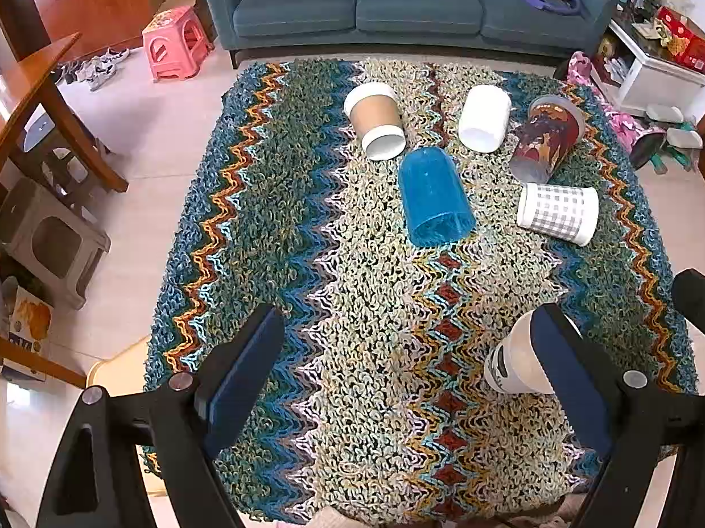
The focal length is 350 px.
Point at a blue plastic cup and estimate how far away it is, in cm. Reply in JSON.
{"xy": [436, 206], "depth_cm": 33.4}
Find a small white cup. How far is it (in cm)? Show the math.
Location: (483, 119)
Edges: (461, 112), (507, 124)
Size in pixels = √((507 - 461)² + (124 - 112)²) = 48 px
True size ≈ 6.1 cm
Distance from the camera = focal length · true size / size in pixels = 350 · 6.1 / 48 = 44.5 cm
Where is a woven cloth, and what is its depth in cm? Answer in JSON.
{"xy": [375, 419], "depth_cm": 27.5}
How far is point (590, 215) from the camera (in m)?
0.339
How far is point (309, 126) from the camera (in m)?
0.459
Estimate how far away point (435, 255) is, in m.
0.370
